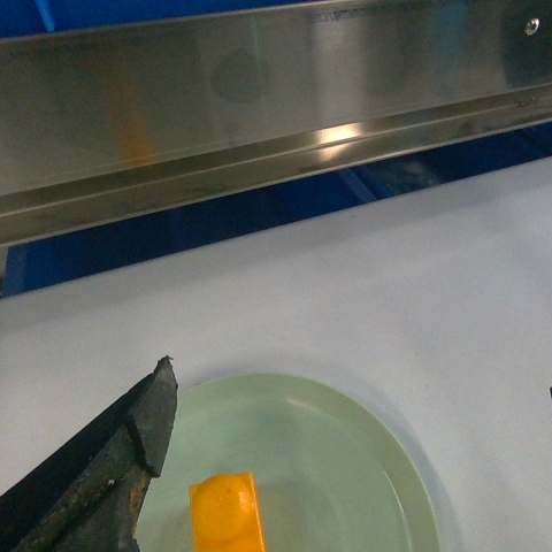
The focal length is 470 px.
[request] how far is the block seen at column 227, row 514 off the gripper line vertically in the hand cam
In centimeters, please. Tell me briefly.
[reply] Looks like 10.9 centimetres down.
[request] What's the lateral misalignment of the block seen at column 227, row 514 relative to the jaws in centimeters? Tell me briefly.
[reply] For the block seen at column 227, row 514: 4.8 centimetres left.
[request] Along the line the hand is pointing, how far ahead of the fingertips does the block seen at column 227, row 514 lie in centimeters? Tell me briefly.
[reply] 4.2 centimetres forward.
